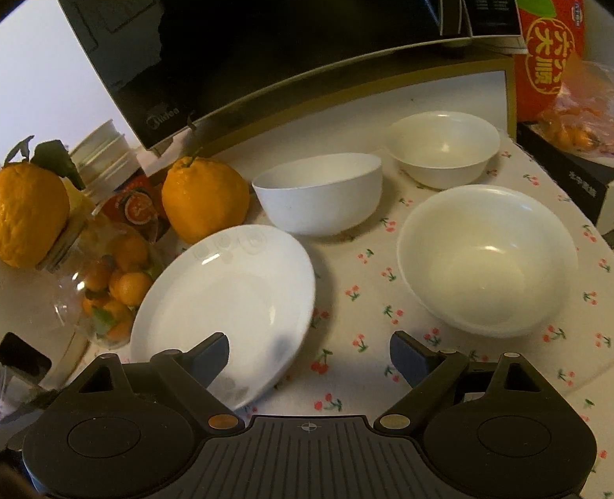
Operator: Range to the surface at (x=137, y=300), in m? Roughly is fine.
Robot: 0.26 m
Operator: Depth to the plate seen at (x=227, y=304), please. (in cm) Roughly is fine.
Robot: 25 cm
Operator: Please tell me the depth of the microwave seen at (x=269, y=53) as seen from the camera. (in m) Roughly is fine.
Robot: 0.23 m
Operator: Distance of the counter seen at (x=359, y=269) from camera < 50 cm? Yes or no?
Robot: yes
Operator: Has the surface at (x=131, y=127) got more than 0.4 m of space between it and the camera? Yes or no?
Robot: no
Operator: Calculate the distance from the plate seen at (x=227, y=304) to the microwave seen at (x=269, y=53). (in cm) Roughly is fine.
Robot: 24 cm
